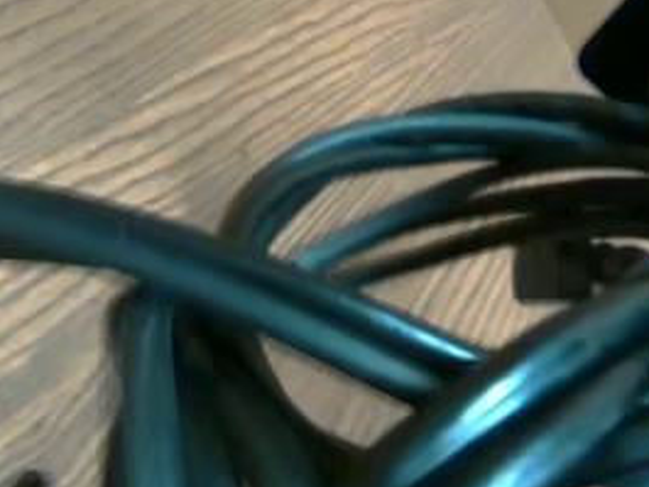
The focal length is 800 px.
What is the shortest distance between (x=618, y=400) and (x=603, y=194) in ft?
0.184

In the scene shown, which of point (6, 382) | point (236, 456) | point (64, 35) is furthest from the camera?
point (64, 35)

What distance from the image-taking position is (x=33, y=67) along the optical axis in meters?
0.288

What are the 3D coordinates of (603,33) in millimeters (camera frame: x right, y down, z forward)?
(64, -49, 200)

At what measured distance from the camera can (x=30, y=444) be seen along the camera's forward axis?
24.5 cm

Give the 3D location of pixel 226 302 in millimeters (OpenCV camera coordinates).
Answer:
(-11, 7, 90)

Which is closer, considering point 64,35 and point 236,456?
point 236,456

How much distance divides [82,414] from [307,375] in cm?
12.2

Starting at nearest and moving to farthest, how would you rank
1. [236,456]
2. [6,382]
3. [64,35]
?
[236,456] < [6,382] < [64,35]

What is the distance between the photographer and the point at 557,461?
8.5 cm

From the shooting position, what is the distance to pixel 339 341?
9.1cm

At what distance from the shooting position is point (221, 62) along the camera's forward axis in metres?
0.378

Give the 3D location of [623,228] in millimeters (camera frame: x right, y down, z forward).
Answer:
(47, -2, 138)

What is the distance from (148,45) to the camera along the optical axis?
342 millimetres

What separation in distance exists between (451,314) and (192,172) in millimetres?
194

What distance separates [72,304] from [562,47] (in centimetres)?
60.4

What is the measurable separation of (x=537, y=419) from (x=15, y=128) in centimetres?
23.7

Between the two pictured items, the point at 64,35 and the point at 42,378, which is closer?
the point at 42,378

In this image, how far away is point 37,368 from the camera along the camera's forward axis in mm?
255

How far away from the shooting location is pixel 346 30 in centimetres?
47.7

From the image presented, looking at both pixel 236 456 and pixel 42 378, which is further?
pixel 42 378

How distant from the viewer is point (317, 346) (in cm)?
9.2
